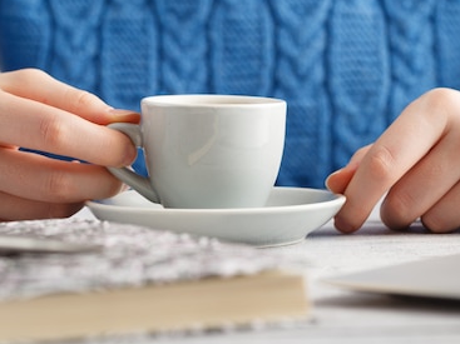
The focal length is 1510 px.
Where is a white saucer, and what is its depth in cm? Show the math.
Pixel: (230, 222)
Edges: (92, 212), (332, 217)
Size in pixels = sqrt((332 - 92)**2 + (217 - 212)**2) = 240 px
True size ~ 11.6 cm
Depth = focal length * true size / size in pixels = 1510 * 11.6 / 240 = 73.0 cm
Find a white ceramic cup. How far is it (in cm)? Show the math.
Pixel: (207, 150)
Edges: (108, 169), (283, 144)
Size in pixels = sqrt((283 - 108)**2 + (169 - 144)**2) = 177 px
True size ~ 9.0 cm
Depth = focal length * true size / size in pixels = 1510 * 9.0 / 177 = 76.8 cm
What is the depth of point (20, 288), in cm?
52.8
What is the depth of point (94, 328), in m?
0.543
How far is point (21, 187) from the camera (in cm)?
79.2
